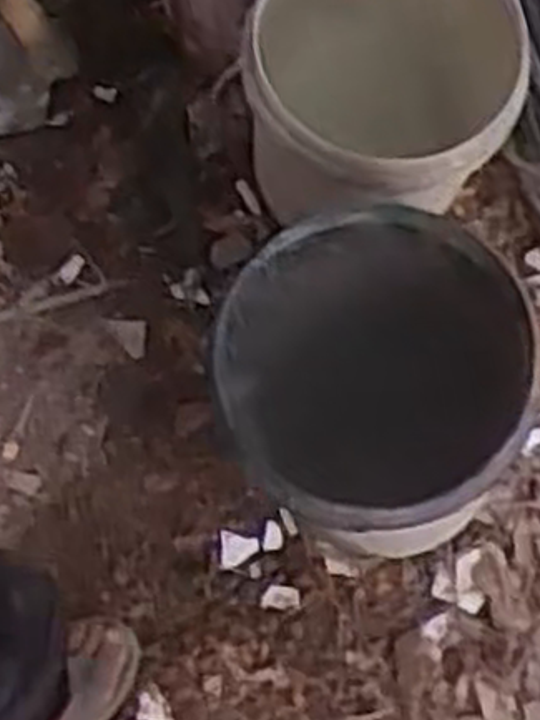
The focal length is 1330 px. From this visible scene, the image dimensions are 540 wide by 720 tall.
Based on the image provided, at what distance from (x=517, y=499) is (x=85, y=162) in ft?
2.308

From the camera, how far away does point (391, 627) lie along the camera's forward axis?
4.980 feet

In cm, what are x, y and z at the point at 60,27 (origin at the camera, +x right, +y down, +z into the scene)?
(-28.4, -45.0, 178.8)

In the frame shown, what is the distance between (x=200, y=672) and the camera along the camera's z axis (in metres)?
1.512

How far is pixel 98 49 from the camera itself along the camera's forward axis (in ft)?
5.972

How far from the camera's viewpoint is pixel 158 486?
5.172 ft

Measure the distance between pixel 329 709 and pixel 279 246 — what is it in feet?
1.742

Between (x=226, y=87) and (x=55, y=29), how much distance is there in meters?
0.278

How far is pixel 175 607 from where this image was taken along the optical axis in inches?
61.12

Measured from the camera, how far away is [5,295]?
1687 millimetres

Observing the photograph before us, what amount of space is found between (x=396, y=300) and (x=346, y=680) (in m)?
0.448

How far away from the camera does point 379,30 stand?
167.0 cm

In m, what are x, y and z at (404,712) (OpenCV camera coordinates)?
(0.147, 0.386, 1.481)

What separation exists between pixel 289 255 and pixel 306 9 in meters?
0.487

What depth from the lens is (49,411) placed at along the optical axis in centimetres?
160.5

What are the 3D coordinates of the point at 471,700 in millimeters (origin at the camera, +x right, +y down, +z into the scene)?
(219, 371, 1474)

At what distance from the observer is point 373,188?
1.396m

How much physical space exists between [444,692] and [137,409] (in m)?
0.485
